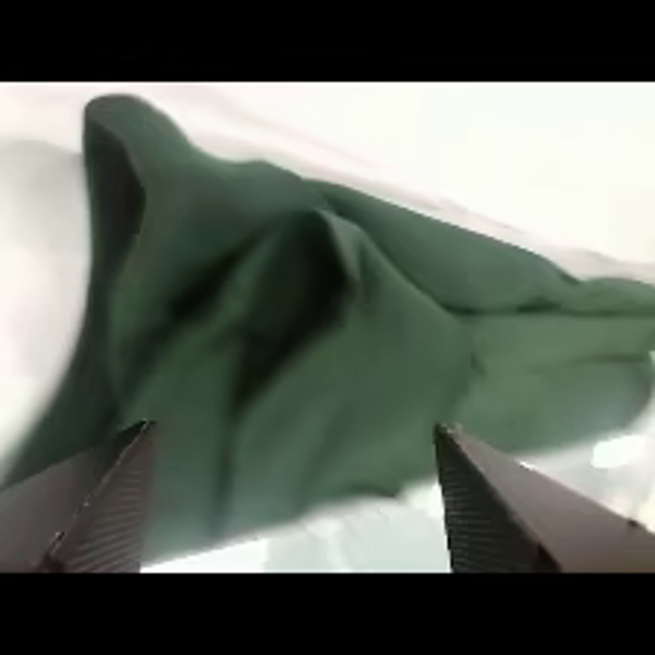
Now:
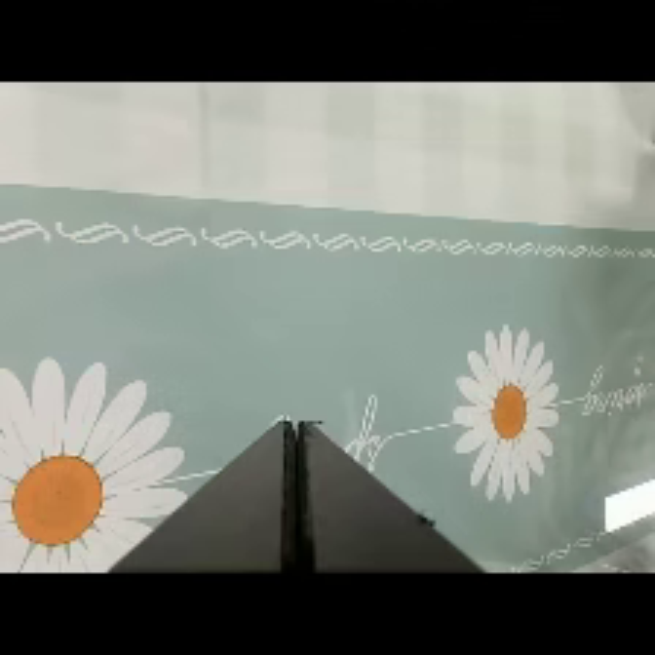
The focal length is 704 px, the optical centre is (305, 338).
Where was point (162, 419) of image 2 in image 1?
out of view
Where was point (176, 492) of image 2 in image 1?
out of view
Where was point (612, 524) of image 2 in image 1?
out of view
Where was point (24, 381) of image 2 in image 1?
out of view
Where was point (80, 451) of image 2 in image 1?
out of view
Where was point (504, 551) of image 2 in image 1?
out of view
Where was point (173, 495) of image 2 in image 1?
out of view
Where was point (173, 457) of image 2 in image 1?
out of view
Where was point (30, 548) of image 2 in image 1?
out of view
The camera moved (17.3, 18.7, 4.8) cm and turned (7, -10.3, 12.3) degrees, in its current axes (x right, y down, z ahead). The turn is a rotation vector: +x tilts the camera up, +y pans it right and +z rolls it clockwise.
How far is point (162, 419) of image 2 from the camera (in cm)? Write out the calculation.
Match in image 1: out of view, so can't triangulate
Depth by eye: about 32.0 cm
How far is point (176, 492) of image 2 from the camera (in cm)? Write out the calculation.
Match in image 1: out of view, so can't triangulate
Depth by eye: about 32.5 cm
